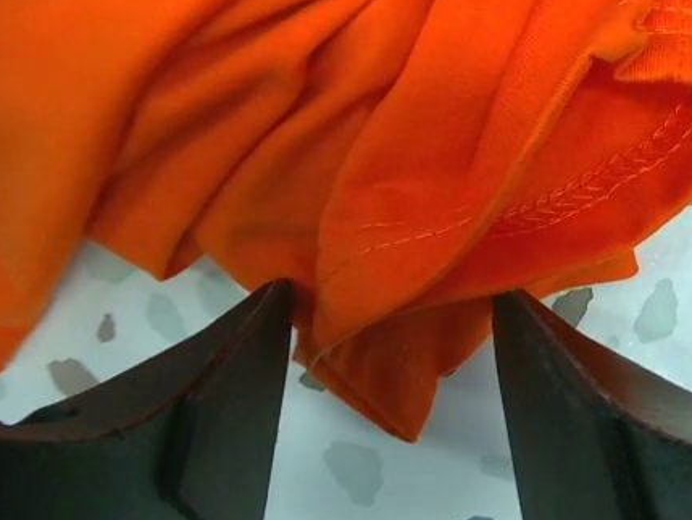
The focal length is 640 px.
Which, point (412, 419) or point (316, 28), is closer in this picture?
point (316, 28)

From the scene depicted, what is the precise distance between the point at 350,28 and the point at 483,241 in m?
0.05

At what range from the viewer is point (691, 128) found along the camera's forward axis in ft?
0.37

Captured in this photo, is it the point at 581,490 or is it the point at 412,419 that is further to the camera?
the point at 412,419

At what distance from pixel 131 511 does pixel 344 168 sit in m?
0.07

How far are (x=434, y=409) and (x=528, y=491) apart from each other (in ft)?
0.19

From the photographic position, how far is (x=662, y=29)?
10.5 cm

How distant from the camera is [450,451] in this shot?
17.2cm

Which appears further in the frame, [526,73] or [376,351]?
[376,351]

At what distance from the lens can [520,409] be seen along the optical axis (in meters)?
0.12

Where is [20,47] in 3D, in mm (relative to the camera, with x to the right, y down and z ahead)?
(-64, -42, 126)

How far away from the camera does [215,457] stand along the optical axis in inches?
3.68

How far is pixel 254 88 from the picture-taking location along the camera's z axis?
0.388ft

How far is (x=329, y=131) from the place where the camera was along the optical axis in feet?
0.41

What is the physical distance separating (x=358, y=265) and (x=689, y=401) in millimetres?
59

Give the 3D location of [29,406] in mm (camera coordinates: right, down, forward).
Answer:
(-91, 42, 194)

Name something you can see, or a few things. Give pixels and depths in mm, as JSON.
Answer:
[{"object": "stitched hem", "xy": [407, 262], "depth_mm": 112}]

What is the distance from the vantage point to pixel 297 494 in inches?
7.21
